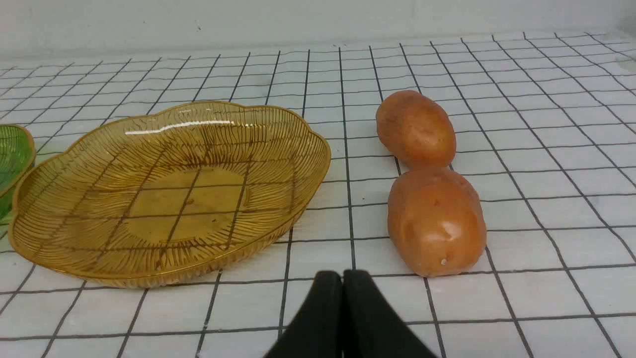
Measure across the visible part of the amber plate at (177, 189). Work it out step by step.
Physical size ≈ 24.5 cm
Opposite edges: (9, 235), (330, 156)
Apparent size = √((330 − 9)² + (235 − 156)²) = 331 px
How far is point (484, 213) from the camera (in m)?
0.368
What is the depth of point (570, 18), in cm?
71.5
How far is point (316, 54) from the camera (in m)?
0.708
